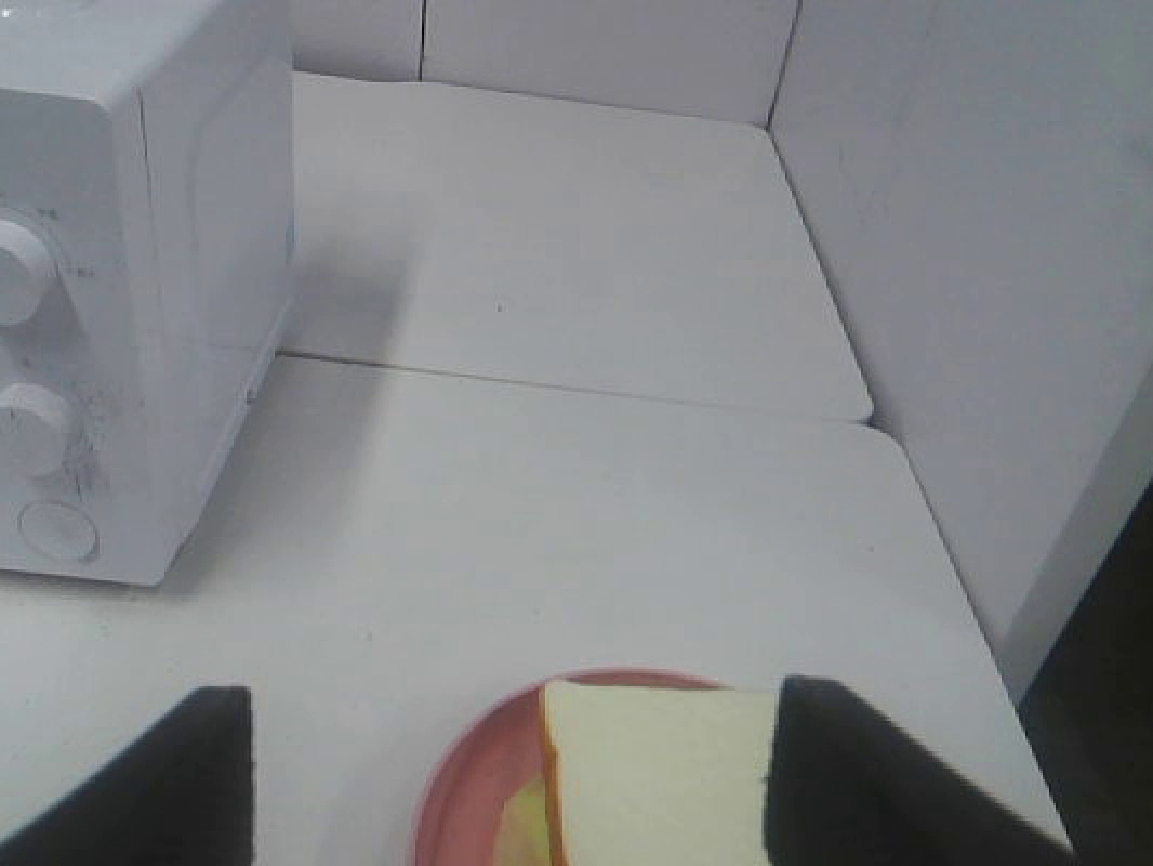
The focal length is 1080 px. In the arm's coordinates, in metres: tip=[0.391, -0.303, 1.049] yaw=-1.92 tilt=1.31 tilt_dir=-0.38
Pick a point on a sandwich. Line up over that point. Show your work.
Sandwich: at (667, 856)
Going straight down, the gripper lands: below the picture
Gap right in the picture ≈ 0.088 m
Gap up in the picture ≈ 0.153 m
Picture right, in the arm's axes = (cos(yaw), sin(yaw)) = (cos(-1.92), sin(-1.92)) = (-0.342, -0.940)
Picture up, in the arm's axes = (-sin(yaw), cos(yaw)) = (0.940, -0.342)
Move = gap right * picture right + gap up * picture up = 0.088 * (-0.342, -0.940) + 0.153 * (0.940, -0.342) = (0.114, -0.135) m
New position = tip + move = (0.391, -0.303) + (0.114, -0.135) = (0.505, -0.438) m
Length of the move = sqrt(0.114^2 + (-0.135)^2) = 0.177 m
Lined up already (within 0.02 m)? 0.177 >= 0.02, so no
